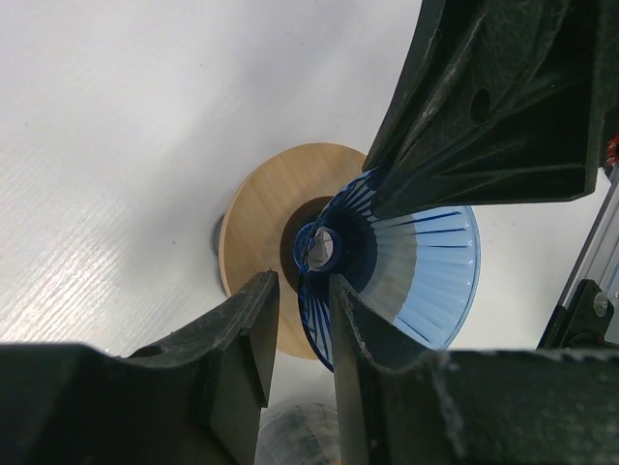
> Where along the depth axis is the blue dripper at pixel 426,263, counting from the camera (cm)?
18.9
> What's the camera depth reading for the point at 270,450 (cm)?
25.8
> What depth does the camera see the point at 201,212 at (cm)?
27.1
